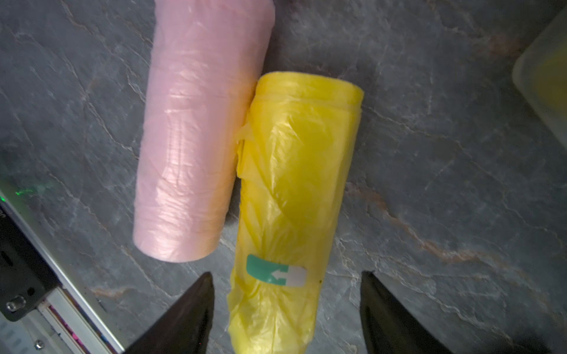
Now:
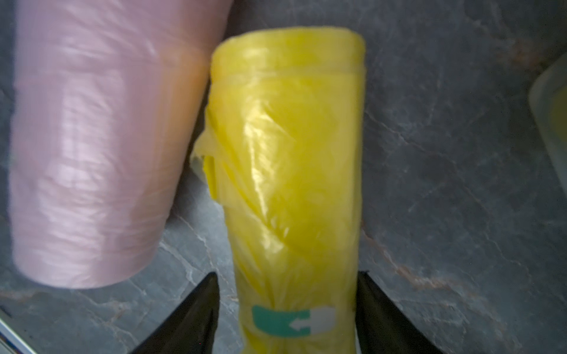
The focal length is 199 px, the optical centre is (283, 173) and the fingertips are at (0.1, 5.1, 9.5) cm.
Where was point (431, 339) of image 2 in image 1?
[469, 315]
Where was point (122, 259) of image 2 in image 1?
[201, 240]
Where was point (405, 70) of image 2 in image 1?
[401, 74]
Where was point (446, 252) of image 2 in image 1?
[468, 224]
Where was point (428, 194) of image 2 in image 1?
[441, 173]
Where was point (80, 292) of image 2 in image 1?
[159, 286]
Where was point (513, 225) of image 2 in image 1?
[530, 192]
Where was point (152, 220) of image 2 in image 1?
[219, 210]
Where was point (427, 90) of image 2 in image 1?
[422, 86]
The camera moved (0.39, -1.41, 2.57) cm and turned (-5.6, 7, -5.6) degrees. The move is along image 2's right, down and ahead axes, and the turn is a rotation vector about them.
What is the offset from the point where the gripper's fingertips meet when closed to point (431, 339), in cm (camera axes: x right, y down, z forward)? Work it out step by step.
Match in image 1: (469, 315)
Lens distortion: small
With the camera's turn undone = (469, 315) rotated by (5.6, -7, 5.6) degrees = (408, 290)
Disparity in y = 290 − 339 = -49 px
Pixels from centre = 290 − 173 = 117 px
Depth = (focal length × move down − pixels from centre × move ahead) / disparity = (199 × (-1.41) − 117 × 2.57) / (-49) = (-280.59 − 300.69) / (-49) = -581.28 / (-49) = 11.9 cm
Right of the camera ≈ 8.8 cm
Down from the camera ≈ 9.3 cm
Offset = (right, down, depth) − fingertips = (8.8, 9.3, 11.9) − (0.1, 5.1, 9.5) = (8.7, 4.2, 2.4) cm
Between the fingers? no
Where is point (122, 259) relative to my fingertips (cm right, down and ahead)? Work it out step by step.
Match in image 1: (201, 240)
Lens distortion: small
With the camera's turn undone = (201, 240) rotated by (5.6, -7, 5.6) degrees = (168, 213)
Disparity in x = 168 − 122 = 46 px
Pixels from centre = 168 − 283 = -115 px
Depth = (focal length × move right − pixels from centre × move ahead) / disparity = (199 × 0.39 − (-115) × 2.57) / 46 = (77.61 − (-295.55)) / 46 = 373.16 / 46 = 8.1 cm
Right of the camera ≈ -6.6 cm
Down from the camera ≈ 3.3 cm
Offset = (right, down, depth) − fingertips = (-6.6, 3.3, 8.1) − (0.1, 5.1, 9.5) = (-6.7, -1.8, -1.4) cm
Between the fingers? no
